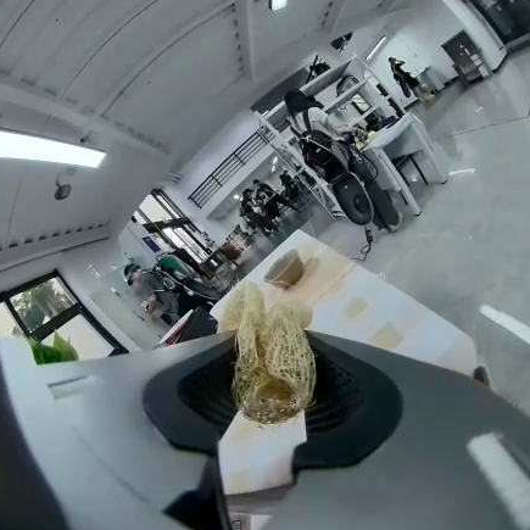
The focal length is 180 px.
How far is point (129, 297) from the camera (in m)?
1.999
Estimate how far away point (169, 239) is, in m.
4.163
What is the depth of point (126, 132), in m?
1.676
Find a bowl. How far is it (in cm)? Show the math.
Position in the image: (285, 271)
Endpoints: (272, 284), (300, 257)
Size in pixels = sqrt((300 - 272)^2 + (284 - 257)^2) = 39 px
Actual size: about 9.1 cm
Distance = focal length * actual size / size in pixels = 180 * 9.1 / 39 = 42.0 cm
